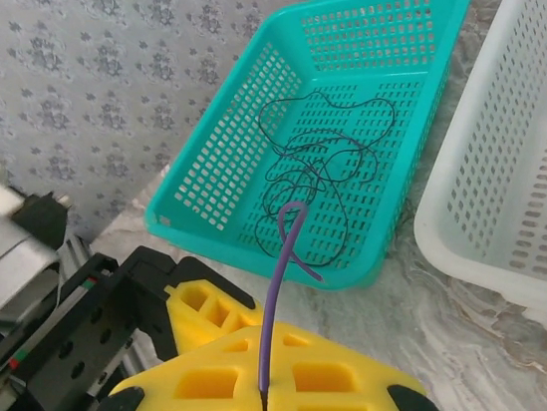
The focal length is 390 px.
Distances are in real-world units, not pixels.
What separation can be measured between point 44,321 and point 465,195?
0.910 feet

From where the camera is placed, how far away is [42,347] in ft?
0.449

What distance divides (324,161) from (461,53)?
0.686ft

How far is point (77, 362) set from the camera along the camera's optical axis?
14.8cm

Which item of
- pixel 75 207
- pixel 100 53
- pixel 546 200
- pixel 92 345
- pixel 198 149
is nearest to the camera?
pixel 92 345

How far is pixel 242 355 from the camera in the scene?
75mm

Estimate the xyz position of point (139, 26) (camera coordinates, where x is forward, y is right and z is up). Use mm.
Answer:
(583, -206, 276)

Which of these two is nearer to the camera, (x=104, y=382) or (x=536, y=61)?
(x=104, y=382)

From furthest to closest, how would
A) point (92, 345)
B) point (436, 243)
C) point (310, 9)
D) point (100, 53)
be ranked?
point (100, 53) > point (310, 9) > point (436, 243) > point (92, 345)

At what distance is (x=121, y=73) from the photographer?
1.956 ft

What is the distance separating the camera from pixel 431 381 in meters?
0.305

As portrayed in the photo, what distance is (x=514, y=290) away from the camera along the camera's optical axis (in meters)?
0.217

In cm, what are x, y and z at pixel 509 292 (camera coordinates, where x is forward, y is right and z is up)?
(21.9, 13.0, -4.8)

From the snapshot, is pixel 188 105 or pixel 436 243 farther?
pixel 188 105

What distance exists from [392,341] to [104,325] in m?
0.253

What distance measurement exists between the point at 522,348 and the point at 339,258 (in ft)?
0.538

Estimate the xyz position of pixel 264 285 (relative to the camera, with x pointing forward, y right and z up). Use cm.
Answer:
(42.3, -1.0, -8.7)

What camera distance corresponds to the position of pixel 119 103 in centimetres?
61.5

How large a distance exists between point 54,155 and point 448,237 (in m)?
0.571

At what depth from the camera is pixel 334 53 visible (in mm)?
520

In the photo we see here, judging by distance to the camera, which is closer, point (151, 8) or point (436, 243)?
point (436, 243)

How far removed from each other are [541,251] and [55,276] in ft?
1.112

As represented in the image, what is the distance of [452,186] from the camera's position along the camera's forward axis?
0.277 metres
